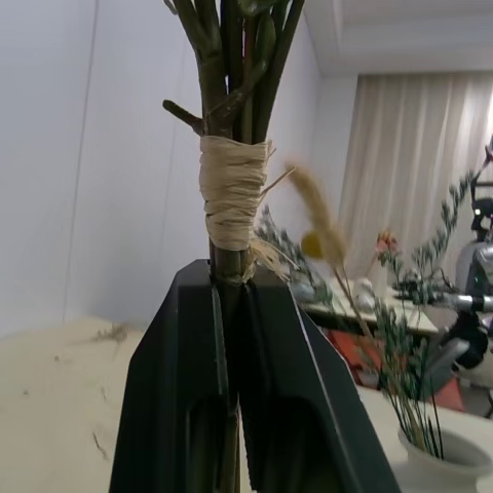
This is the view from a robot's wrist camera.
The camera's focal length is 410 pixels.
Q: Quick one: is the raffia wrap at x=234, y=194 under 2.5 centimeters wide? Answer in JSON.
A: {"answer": true}
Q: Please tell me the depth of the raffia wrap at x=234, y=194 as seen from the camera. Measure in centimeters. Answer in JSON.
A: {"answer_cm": 7.6}
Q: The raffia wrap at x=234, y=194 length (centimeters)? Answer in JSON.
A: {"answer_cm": 2.0}
